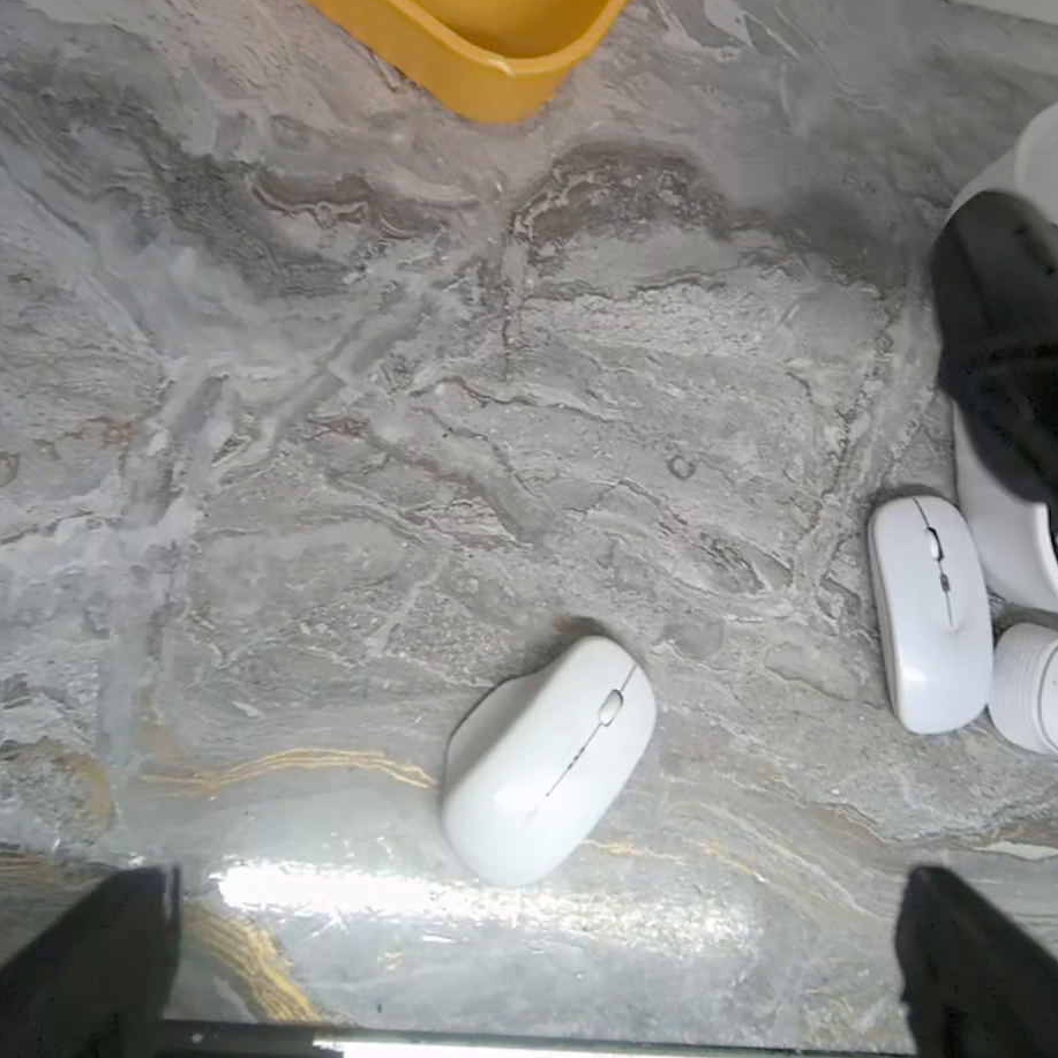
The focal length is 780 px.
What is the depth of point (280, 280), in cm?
35.2
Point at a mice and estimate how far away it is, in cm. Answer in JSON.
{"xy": [548, 748], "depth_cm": 32.4}
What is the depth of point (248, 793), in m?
0.326
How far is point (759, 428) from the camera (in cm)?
39.6
